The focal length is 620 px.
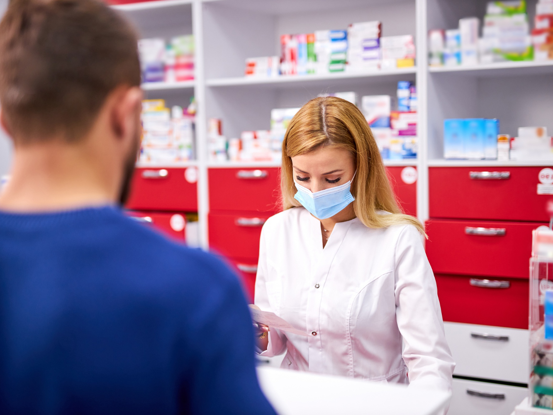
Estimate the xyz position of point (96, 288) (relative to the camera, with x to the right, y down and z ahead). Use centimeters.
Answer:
(-15, 7, 52)

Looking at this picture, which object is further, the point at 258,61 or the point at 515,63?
the point at 258,61

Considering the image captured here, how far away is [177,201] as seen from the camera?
11.2 ft

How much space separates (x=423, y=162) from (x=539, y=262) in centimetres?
134

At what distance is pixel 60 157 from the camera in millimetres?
567

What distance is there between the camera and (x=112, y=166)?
599 millimetres

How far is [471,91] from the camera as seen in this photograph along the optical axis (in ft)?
10.3

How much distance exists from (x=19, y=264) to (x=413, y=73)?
2752 millimetres

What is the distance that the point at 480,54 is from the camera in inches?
108

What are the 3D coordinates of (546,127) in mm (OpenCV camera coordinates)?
(1305, -387, 3021)

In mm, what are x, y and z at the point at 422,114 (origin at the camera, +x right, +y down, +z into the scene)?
(651, -417, 2791)

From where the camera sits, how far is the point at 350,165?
5.88ft

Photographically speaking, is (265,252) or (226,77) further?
(226,77)

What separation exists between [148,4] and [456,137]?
182 cm

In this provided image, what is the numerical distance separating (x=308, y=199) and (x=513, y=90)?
174 centimetres

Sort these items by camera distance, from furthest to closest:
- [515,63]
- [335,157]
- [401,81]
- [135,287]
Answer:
[401,81] > [515,63] > [335,157] > [135,287]

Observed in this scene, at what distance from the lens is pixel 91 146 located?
0.58 m

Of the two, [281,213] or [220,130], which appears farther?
[220,130]

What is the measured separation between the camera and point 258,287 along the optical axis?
1944 mm

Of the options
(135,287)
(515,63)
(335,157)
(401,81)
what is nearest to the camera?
(135,287)

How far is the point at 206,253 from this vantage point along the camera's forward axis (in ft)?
1.90

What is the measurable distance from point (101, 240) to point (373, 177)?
4.34 feet

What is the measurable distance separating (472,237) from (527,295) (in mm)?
327
